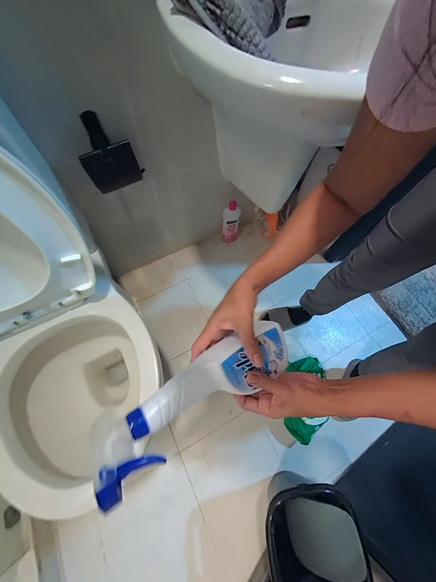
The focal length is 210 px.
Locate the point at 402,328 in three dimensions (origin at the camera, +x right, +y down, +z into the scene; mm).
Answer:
(797, 160, 901)

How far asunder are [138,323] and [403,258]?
650 millimetres

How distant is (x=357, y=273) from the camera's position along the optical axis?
510mm

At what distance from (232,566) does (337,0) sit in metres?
1.437

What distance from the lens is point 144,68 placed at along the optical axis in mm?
268

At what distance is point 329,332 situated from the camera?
0.911 m

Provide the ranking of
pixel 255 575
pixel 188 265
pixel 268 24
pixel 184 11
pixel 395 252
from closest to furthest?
pixel 184 11 < pixel 268 24 < pixel 395 252 < pixel 255 575 < pixel 188 265

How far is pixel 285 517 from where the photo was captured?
571mm

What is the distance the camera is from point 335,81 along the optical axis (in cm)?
25.0

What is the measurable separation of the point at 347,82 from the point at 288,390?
1.269ft

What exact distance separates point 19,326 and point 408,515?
42.25 inches

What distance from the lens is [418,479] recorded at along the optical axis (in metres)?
0.599

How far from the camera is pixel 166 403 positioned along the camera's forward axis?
0.241 meters

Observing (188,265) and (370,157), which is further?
(188,265)

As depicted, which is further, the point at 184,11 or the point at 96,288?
the point at 96,288

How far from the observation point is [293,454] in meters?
0.730

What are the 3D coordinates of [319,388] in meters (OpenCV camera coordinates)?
(0.139, 0.133, 0.285)

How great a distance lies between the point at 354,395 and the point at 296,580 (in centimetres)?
56.9

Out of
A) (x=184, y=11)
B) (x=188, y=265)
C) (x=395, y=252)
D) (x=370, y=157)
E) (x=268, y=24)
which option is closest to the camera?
(x=370, y=157)

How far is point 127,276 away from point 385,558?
1.165m

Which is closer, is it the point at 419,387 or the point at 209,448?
the point at 419,387

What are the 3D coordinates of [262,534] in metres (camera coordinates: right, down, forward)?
(0.141, 0.779, 0.669)

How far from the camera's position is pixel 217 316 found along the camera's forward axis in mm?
295
